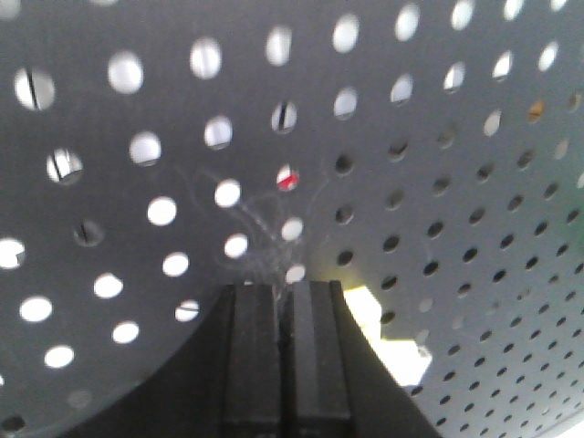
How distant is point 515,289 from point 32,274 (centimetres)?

16.7 cm

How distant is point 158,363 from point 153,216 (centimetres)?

4.7 cm

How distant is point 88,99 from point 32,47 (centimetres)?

1.3 cm

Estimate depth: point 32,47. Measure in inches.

3.3 in

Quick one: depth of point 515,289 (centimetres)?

17.7 cm

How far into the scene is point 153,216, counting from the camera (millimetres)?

108 mm

